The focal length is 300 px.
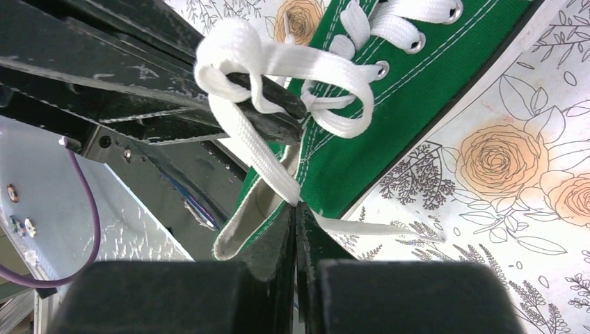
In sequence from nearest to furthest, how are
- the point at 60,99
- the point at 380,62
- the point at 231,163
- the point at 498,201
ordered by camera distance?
the point at 60,99 < the point at 380,62 < the point at 498,201 < the point at 231,163

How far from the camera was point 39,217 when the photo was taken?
54.8cm

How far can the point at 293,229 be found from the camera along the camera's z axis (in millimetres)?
108

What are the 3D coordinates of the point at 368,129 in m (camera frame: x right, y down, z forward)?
(0.036, -0.021, 0.152)

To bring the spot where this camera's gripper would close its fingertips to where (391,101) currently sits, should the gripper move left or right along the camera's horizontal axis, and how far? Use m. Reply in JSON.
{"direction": "right", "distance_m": 0.046}

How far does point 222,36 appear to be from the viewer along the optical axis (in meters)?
0.082

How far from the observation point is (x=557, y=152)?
0.146m

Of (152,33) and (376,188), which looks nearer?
(152,33)

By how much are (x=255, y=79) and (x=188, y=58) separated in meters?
0.024

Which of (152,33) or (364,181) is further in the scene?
(364,181)

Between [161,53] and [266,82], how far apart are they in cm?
3.4

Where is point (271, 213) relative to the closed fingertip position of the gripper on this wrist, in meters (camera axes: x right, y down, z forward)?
(-0.015, 0.007, 0.028)

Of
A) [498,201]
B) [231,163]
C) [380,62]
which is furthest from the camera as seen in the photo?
[231,163]

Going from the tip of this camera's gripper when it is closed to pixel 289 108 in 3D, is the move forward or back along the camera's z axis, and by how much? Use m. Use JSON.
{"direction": "back", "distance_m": 0.044}

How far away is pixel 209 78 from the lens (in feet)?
0.286

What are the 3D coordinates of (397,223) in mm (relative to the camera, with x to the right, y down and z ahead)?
(65, 34, 196)

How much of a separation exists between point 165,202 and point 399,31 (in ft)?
0.929

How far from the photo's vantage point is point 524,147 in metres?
0.152

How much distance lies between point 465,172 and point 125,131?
176mm

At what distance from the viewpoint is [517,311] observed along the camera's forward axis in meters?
0.170

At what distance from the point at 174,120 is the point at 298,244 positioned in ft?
0.262

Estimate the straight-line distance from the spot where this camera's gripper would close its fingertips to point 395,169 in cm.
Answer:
7.6

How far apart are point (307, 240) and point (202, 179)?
21.5cm

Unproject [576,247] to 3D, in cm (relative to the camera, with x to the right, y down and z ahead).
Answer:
(14.0, 3.9, 15.0)

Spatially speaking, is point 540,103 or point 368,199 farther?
point 368,199

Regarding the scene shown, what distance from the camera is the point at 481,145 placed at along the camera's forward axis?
16.2cm

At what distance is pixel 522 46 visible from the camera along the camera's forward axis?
13.0 centimetres
